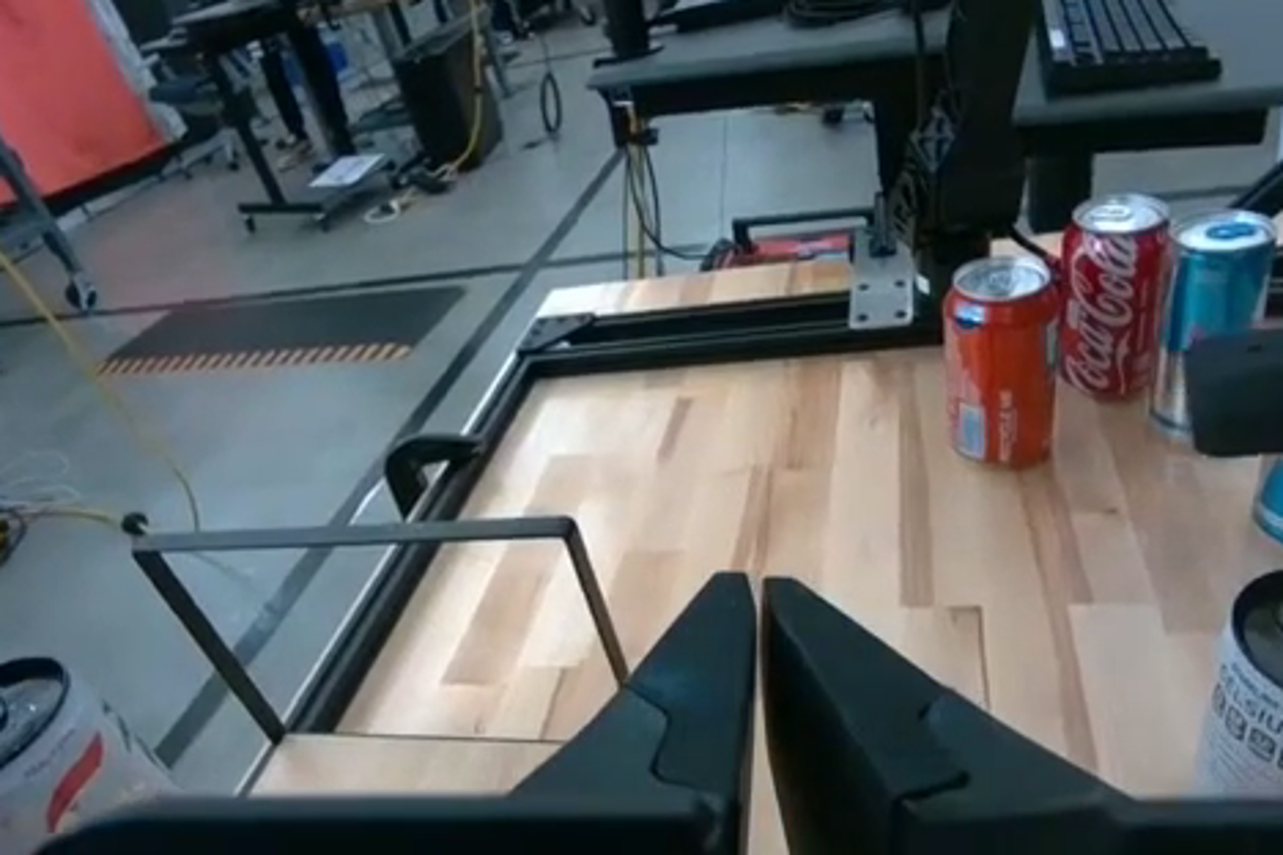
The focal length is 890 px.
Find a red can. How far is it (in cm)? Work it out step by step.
Pixel: (1119, 228)
Edge pixels: (1117, 195), (1117, 398)
Apparent span = 398 - 195 = 203 px
True span ≈ 13.1 cm
Depth = focal length × true span / apparent span = 890 × 13.1 / 203 = 57.4 cm
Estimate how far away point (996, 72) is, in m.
0.547
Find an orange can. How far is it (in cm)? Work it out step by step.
Pixel: (1004, 300)
Edge pixels: (1002, 258), (1002, 464)
Apparent span = 464 - 258 = 206 px
True span ≈ 12.7 cm
Depth = focal length × true span / apparent span = 890 × 12.7 / 206 = 54.9 cm
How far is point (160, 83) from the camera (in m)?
5.097
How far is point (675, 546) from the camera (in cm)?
57.7
